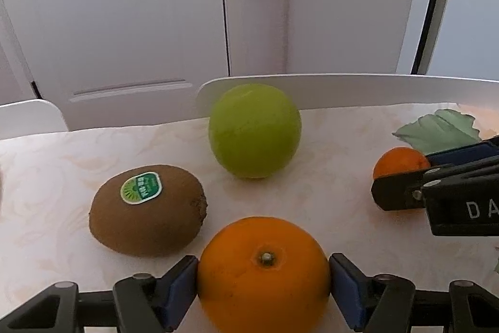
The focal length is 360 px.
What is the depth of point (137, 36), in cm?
106.1
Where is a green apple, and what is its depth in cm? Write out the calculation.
Pixel: (254, 123)
Opposite edges: (255, 83), (255, 178)
Apparent size = 178 - 83 = 95 px
Real size: about 5.4 cm
Depth = focal length * real size / apparent size = 360 * 5.4 / 95 = 20.5 cm
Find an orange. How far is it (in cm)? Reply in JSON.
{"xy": [263, 272], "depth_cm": 12.8}
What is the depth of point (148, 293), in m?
0.105
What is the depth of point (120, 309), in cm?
8.3
